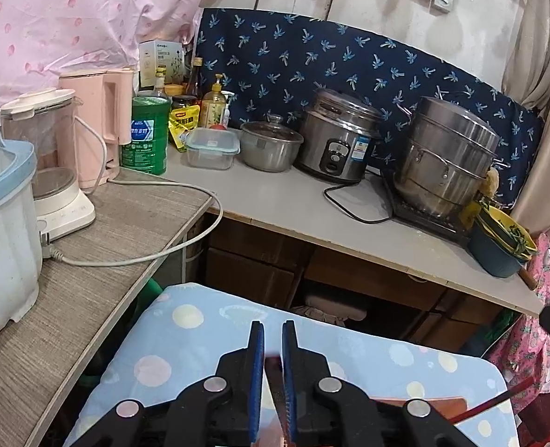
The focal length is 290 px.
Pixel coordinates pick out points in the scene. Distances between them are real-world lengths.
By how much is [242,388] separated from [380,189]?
0.974 meters

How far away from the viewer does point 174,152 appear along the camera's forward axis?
81.1 cm

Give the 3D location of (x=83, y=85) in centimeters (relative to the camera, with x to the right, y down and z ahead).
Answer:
(-34.8, -26.7, 39.8)

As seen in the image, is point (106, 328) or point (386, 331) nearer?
point (106, 328)

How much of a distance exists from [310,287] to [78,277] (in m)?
0.876

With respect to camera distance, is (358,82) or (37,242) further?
(358,82)

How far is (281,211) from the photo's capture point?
65.0 cm

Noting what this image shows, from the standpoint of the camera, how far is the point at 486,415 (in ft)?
1.006

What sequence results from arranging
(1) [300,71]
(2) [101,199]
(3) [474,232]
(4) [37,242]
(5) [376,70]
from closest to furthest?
(4) [37,242] < (2) [101,199] < (3) [474,232] < (5) [376,70] < (1) [300,71]

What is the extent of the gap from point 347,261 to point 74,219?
0.616 m

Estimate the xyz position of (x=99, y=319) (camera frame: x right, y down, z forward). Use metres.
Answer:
(-0.209, 0.109, 0.281)

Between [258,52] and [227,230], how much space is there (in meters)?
0.707

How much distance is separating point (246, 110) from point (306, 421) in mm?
1182

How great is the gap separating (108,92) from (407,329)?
1.074m

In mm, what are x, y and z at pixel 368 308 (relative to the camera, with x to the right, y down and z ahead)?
(398, 352, 1134)

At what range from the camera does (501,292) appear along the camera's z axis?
1.985ft

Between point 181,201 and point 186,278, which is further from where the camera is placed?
point 186,278

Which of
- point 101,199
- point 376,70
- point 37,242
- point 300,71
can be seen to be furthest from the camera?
point 300,71

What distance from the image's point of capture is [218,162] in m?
0.748

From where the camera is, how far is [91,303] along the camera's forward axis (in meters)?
0.296

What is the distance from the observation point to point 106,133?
0.481 m

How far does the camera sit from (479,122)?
1.946ft

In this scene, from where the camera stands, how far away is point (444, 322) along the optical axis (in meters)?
0.785
